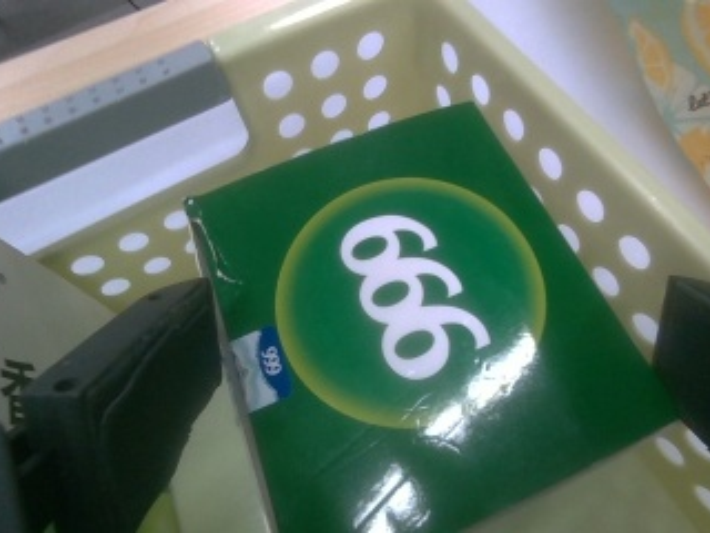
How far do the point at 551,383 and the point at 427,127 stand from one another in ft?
0.21

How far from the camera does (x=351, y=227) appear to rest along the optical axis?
10.3 cm

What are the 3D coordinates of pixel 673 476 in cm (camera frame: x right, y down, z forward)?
(9.2, 6.1, 13.3)

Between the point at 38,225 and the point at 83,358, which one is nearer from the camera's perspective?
the point at 83,358

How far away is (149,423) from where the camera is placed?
0.07m

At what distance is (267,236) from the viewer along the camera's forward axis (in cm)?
10.6

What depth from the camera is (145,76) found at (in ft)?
0.41

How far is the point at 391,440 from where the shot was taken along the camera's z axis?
0.273 ft

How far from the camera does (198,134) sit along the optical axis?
0.14m

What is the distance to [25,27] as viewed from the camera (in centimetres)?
128.3

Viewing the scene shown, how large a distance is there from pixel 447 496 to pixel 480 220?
5.4cm

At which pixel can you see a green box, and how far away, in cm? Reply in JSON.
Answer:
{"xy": [407, 289], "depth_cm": 9.5}

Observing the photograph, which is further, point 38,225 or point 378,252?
point 38,225

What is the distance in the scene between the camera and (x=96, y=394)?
0.192 feet

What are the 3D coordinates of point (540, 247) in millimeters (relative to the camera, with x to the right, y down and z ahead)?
(38, -4, 96)

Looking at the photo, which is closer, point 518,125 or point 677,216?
point 677,216

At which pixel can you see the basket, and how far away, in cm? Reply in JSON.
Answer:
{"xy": [604, 189], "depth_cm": 10.6}

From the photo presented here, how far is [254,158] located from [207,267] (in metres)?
0.06

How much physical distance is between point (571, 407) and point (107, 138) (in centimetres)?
12.6
